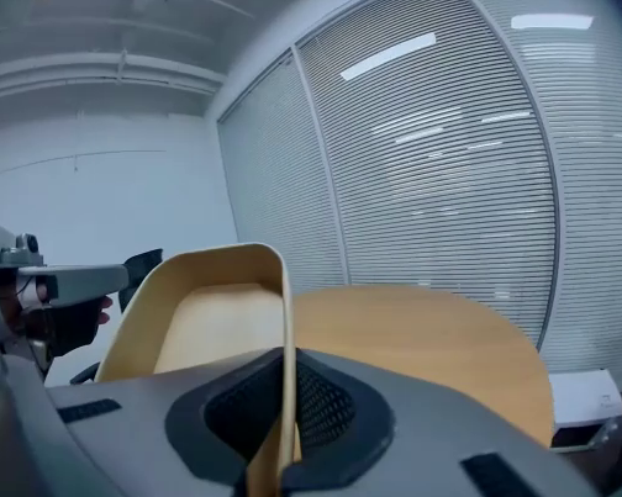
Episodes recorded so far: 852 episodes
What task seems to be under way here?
Picking up or moving a tray
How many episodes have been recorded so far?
852 episodes
The table @ (x=442, y=337) vs pixel (x=436, y=110), which is nearer the lens?
The table @ (x=442, y=337)
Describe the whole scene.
A grey gripper with black fingers grips the rim of an empty-looking cream container, with a light wooden table behind it. Tall glass panels with horizontal blinds fill the right side and reflect ceiling lights, while a white wall is on the left. At the left edge, part of another device can be seen with a person's fingers beside it.
I'd like the distance from the camera to pixel (x=428, y=337).
430 millimeters
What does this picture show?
A gripper with dark padded fingers is holding a cream-coloured tray or box by its edge, near a round-edged wooden table in a room with glass panels and blinds.
